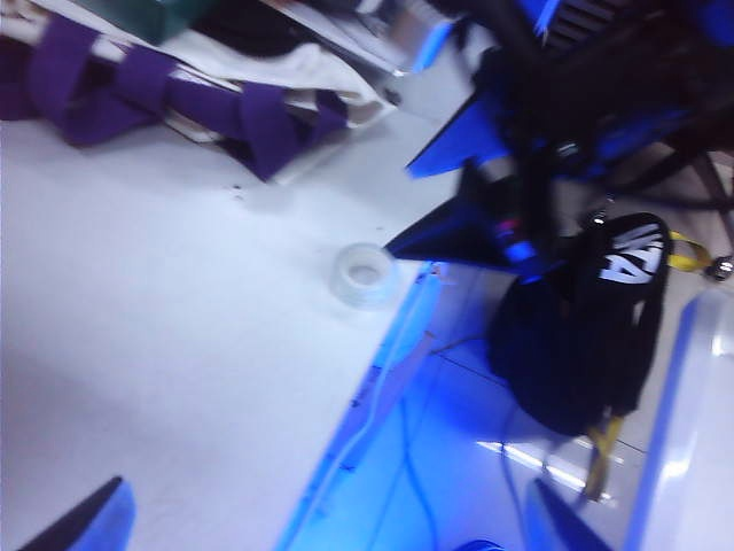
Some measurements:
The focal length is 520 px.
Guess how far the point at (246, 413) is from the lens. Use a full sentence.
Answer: The z-distance from the camera to the point at (246, 413) is 30.5 cm.
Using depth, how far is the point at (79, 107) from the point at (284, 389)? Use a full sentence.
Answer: The 3D distance between the point at (79, 107) and the point at (284, 389) comes to 25.1 cm.
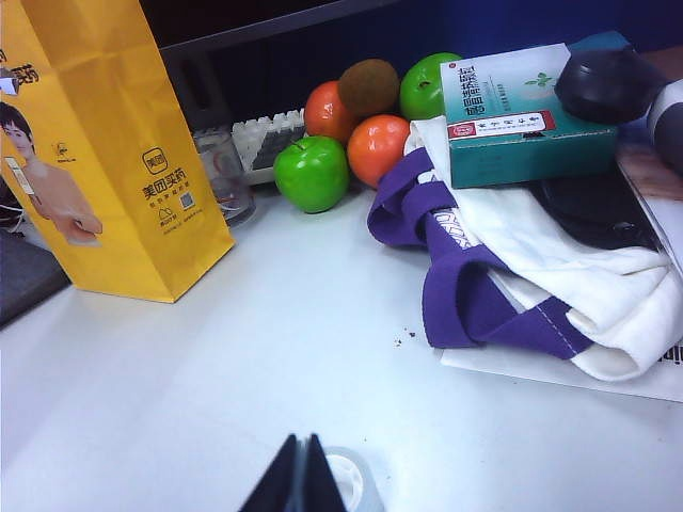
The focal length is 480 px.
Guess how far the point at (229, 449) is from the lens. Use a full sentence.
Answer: The z-distance from the camera to the point at (229, 449) is 28.9 cm.
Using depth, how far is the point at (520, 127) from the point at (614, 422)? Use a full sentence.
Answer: The 3D distance between the point at (520, 127) and the point at (614, 422) comes to 19.6 cm.
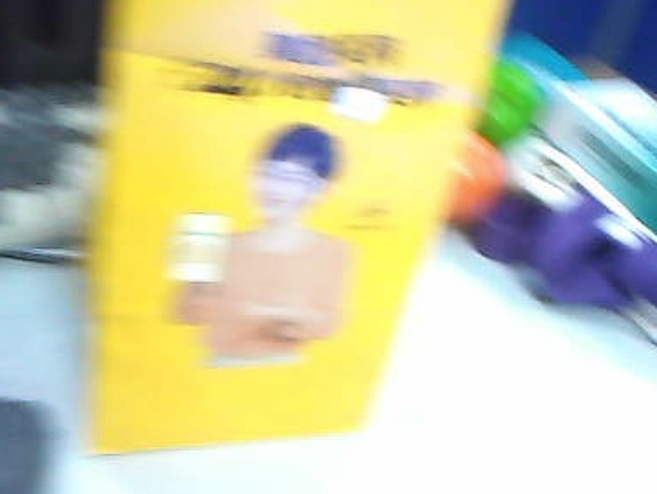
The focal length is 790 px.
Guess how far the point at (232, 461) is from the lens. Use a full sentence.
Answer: The z-distance from the camera to the point at (232, 461) is 41.3 cm.
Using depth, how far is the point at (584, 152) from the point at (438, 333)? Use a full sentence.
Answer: The 3D distance between the point at (584, 152) and the point at (438, 333) comes to 19.5 cm.
